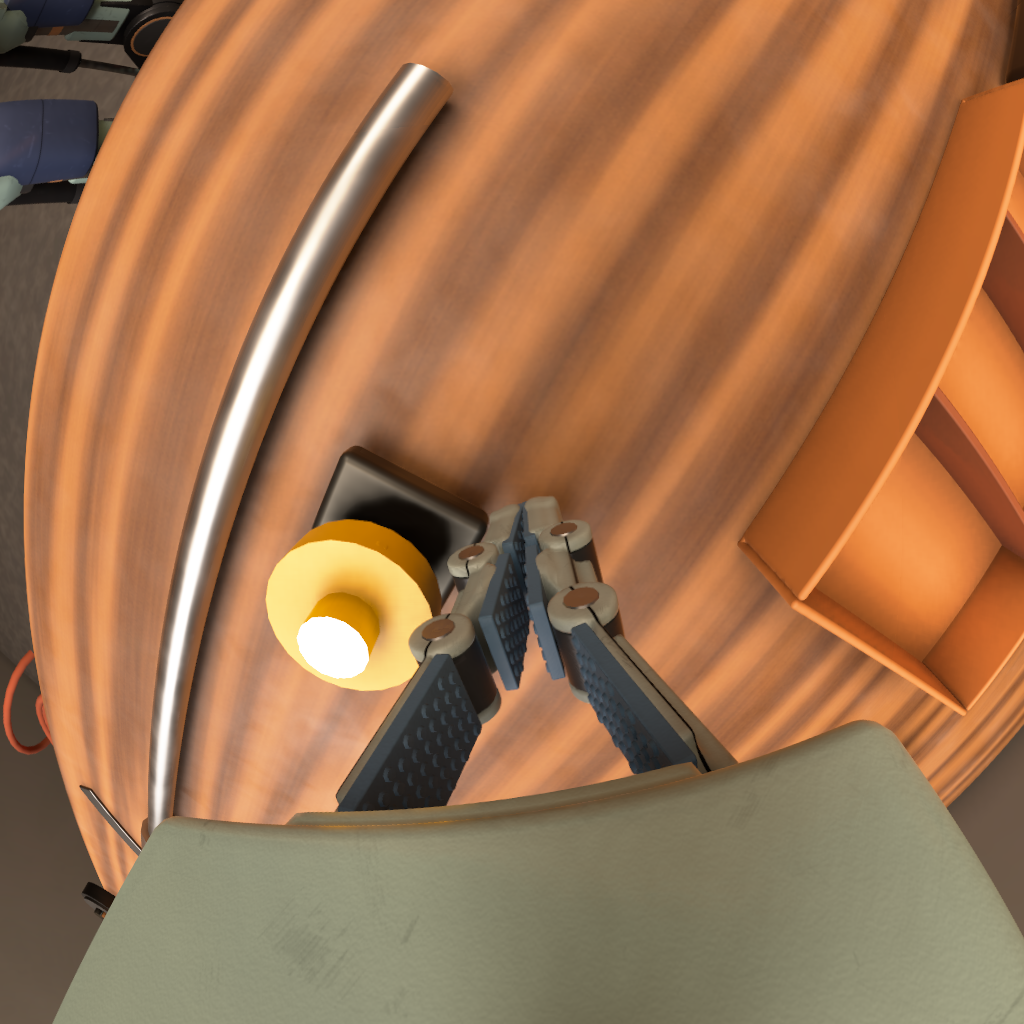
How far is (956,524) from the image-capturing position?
0.192 m

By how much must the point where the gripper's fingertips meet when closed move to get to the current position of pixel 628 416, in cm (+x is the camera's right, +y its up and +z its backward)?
(4.0, 5.1, -1.5)

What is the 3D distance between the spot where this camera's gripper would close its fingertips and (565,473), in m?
0.041

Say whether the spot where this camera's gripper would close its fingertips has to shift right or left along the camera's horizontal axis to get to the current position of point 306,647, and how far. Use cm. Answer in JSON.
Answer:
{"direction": "left", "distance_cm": 6.4}

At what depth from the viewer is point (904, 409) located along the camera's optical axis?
0.434ft

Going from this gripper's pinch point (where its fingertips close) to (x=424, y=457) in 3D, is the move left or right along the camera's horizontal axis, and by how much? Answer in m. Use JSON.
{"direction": "left", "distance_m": 0.039}

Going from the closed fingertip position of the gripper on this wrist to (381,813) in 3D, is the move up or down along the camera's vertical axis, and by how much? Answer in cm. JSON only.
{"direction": "down", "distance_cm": 2.3}

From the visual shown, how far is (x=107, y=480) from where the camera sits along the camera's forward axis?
0.197m

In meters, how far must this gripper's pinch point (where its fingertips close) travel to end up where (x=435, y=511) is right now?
0.035

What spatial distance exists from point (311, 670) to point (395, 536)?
56mm

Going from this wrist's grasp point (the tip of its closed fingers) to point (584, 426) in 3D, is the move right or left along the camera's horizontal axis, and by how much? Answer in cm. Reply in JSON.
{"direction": "right", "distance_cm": 2.3}

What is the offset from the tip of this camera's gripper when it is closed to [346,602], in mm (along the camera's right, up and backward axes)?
(-53, -12, 32)

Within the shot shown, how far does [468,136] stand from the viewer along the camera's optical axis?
14.7 centimetres

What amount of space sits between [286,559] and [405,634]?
0.043 m

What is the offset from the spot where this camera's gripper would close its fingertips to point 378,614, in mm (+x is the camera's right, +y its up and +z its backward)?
(-45, -17, 26)

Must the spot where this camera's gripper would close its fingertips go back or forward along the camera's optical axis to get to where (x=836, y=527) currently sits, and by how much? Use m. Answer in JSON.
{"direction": "back", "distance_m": 0.023}

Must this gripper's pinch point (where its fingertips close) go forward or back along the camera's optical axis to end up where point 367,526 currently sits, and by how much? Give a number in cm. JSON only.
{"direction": "back", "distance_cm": 2.2}

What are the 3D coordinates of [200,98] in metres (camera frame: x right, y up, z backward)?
(-0.136, 0.181, -0.133)

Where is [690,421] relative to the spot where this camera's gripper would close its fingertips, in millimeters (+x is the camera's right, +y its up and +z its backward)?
(66, 50, -15)
